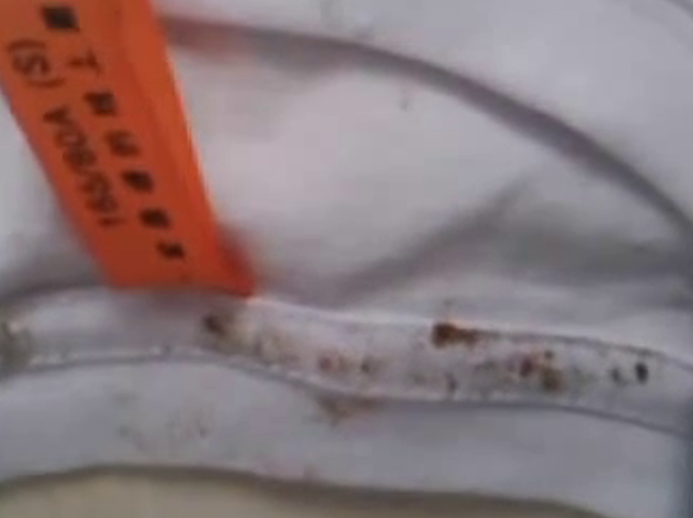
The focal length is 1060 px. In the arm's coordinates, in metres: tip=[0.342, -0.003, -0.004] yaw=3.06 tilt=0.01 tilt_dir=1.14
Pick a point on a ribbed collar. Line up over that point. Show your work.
Ribbed collar: at (332, 383)
Going straight down, the gripper lands at: (296, 383)
Error right in the picture ≈ 0.005 m
Error up in the picture ≈ 0.000 m
Picture right, in the arm's axes = (cos(yaw), sin(yaw)) = (cos(3.06), sin(3.06)) = (-0.997, 0.082)
Picture up, in the arm's axes = (-sin(yaw), cos(yaw)) = (-0.082, -0.997)
Move = error right × picture right + error up × picture up = 0.005 × (-0.997, 0.082) + 0.000 × (-0.082, -0.997) = (-0.005, 0.000) m
Goal = tip + move = (0.342, -0.003) + (-0.005, 0.000) = (0.337, -0.003) m
Length of the move = √((-0.005)² + 0.000²) = 0.005 m
Lined up before moving (within 0.02 m)? 0.005 < 0.02, so yes
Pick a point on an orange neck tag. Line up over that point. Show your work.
Orange neck tag: at (91, 93)
Going straight down, the gripper lands at: (296, 383)
Error right in the picture ≈ -0.020 m
Error up in the picture ≈ 0.039 m
Picture right, in the arm's axes = (cos(yaw), sin(yaw)) = (cos(3.06), sin(3.06)) = (-0.997, 0.082)
Picture up, in the arm's axes = (-sin(yaw), cos(yaw)) = (-0.082, -0.997)
Move = error right × picture right + error up × picture up = -0.020 × (-0.997, 0.082) + 0.039 × (-0.082, -0.997) = (0.017, -0.041) m
Goal = tip + move = (0.342, -0.003) + (0.017, -0.041) = (0.359, -0.044) m
Length of the move = √(0.017² + (-0.041)²) = 0.044 m
Lined up before moving (within 0.02 m)? 0.044 ≥ 0.02, so no
